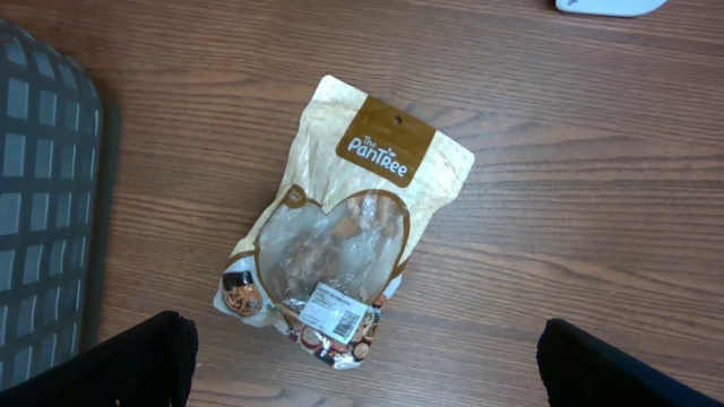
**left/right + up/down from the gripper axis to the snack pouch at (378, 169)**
right 1.3 cm, down 3.6 cm

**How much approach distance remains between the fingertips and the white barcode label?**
around 16.6 cm

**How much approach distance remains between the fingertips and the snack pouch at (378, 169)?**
around 21.8 cm

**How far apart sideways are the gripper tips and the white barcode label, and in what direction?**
left 2.5 cm

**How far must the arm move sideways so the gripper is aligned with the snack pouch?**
right 1.3 cm

